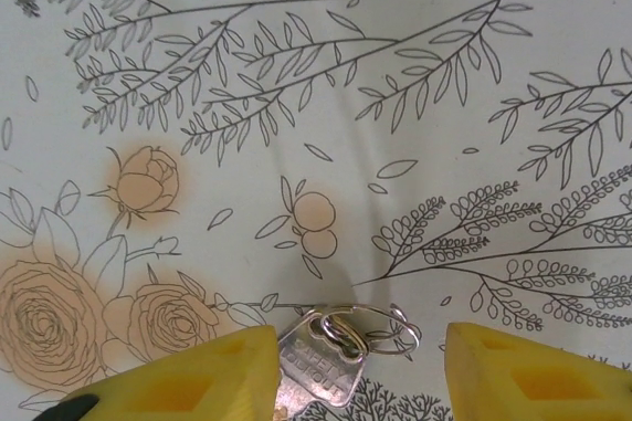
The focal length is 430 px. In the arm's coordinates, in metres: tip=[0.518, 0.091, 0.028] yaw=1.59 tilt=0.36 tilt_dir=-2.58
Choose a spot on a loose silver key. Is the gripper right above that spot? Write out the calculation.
Loose silver key: at (322, 372)
Going straight down, the gripper lands at: (370, 321)
Error right in the picture ~ -0.013 m
Error up in the picture ~ -0.016 m
Picture right, in the arm's axes = (cos(yaw), sin(yaw)) = (cos(1.59), sin(1.59)) = (-0.019, 1.000)
Picture up, in the arm's axes = (-sin(yaw), cos(yaw)) = (-1.000, -0.019)
Move = error right * picture right + error up * picture up = -0.013 * (-0.019, 1.000) + (-0.016) * (-1.000, -0.019) = (0.016, -0.013) m
Goal = tip + move = (0.518, 0.091) + (0.016, -0.013) = (0.534, 0.078) m
Distance to move = sqrt(0.016**2 + (-0.013)**2) = 0.021 m
Lined up (within 0.02 m)? 0.021 >= 0.02, so no
